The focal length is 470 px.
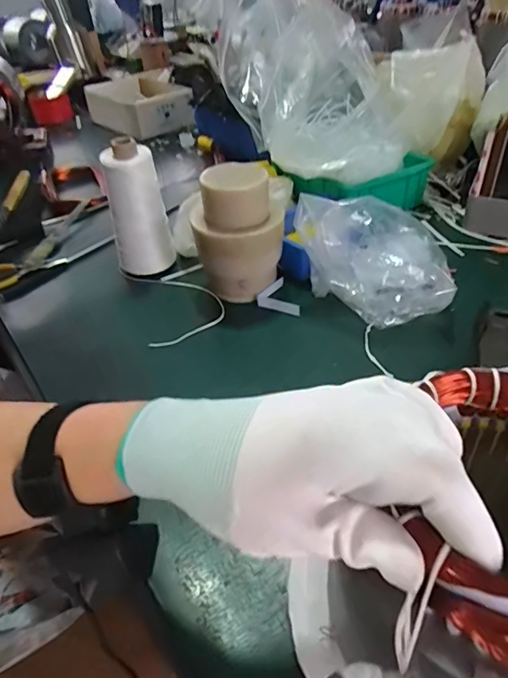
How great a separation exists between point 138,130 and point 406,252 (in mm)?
765

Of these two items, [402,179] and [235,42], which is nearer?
[402,179]

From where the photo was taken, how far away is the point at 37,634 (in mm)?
598

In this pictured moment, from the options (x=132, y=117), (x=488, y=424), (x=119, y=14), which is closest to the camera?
(x=488, y=424)

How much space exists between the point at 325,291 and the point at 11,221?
0.526m

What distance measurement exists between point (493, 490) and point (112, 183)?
51.7cm

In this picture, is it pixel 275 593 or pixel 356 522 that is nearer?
pixel 356 522

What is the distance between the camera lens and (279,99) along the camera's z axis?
0.709 m

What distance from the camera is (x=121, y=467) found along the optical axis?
0.768 ft

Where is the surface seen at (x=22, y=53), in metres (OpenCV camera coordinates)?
(-0.836, -1.029, 1.704)

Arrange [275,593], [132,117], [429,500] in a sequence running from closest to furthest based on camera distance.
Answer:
[429,500]
[275,593]
[132,117]

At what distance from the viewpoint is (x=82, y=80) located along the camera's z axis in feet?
4.063

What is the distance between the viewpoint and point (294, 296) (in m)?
0.624

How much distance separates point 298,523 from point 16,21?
1989 millimetres

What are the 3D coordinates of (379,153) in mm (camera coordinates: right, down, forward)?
(186, -276, 702)

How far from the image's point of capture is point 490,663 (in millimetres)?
180

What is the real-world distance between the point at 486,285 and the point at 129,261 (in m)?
0.484

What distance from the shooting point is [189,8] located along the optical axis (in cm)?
181.0

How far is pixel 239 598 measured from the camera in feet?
1.121

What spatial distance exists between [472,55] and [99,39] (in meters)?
1.207

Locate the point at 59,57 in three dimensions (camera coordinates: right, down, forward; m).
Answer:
(-0.580, -0.837, 1.405)

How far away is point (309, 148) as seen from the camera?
0.678 metres

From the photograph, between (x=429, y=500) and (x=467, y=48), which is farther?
(x=467, y=48)
